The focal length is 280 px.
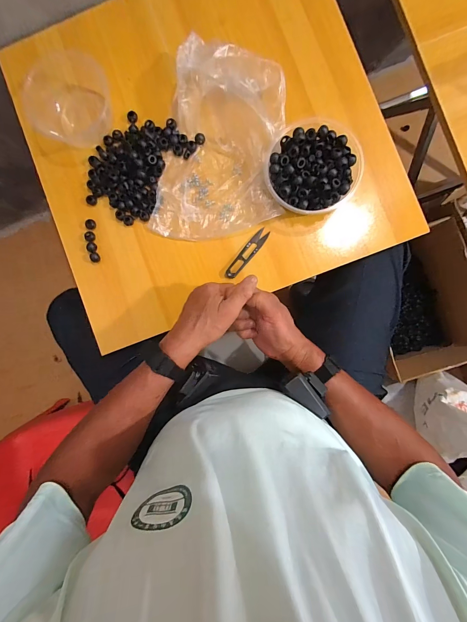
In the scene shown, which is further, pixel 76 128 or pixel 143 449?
pixel 76 128

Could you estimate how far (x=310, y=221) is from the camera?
0.479 meters

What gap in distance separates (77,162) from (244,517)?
59.0cm

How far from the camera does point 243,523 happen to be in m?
0.212

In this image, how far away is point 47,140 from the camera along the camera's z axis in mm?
504

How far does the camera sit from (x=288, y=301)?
1.743ft

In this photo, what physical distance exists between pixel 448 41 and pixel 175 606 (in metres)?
0.773

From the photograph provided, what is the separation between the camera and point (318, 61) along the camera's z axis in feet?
1.566

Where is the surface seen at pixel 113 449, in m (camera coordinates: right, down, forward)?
(-0.149, 0.172, 0.347)

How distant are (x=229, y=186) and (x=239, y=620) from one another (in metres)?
0.509

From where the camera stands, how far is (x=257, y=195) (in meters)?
0.471

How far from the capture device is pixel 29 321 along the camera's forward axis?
1051mm

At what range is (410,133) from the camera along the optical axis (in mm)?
946

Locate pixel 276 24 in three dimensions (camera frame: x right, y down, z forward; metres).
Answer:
(0.074, -0.498, 0.485)

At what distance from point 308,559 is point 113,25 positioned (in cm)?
79.5

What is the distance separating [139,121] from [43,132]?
0.163 m

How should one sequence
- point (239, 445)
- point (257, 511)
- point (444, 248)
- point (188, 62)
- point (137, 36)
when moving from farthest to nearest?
point (444, 248)
point (137, 36)
point (188, 62)
point (239, 445)
point (257, 511)

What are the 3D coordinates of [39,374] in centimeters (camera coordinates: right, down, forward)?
(-73.8, 24.3, 106.6)

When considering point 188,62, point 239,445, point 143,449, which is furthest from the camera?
point 188,62

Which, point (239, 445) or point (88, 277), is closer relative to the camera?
point (239, 445)

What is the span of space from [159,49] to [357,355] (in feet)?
2.138

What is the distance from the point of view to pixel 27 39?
51.2cm
